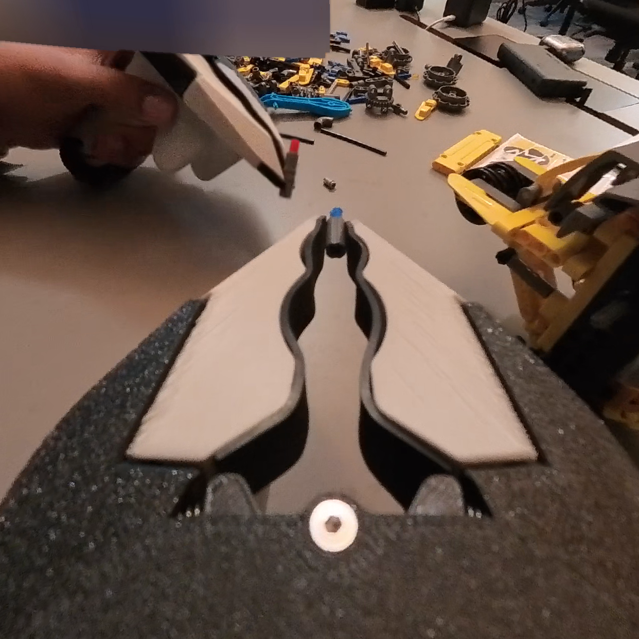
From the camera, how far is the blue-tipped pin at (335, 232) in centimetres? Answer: Roughly 13.5 centimetres.
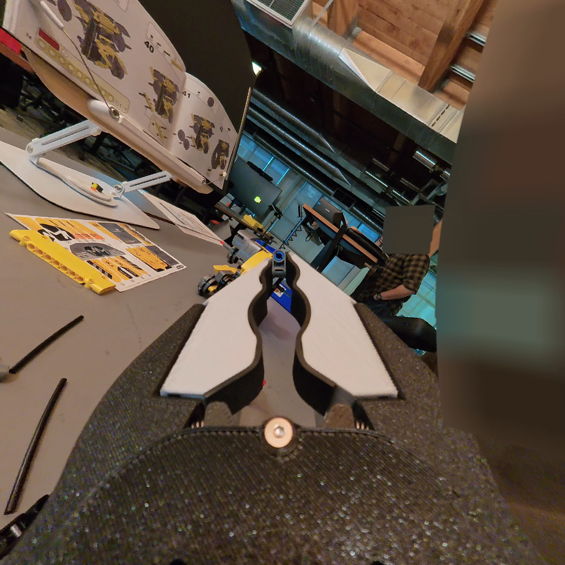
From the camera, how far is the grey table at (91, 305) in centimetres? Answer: Roughly 21.0 centimetres.
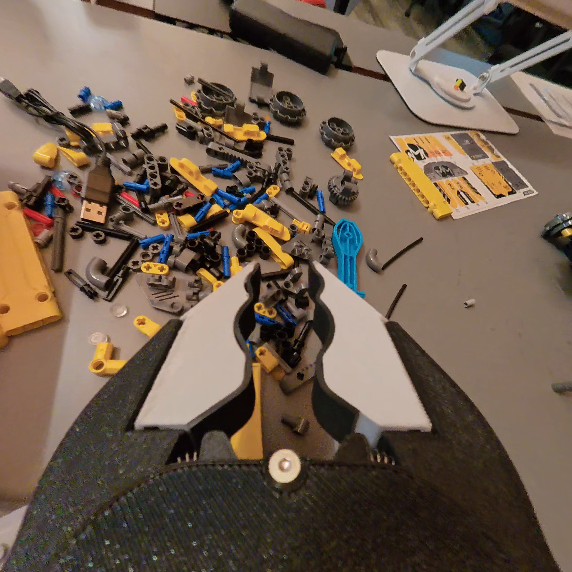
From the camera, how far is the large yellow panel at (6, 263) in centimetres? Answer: Roughly 14.6 centimetres.
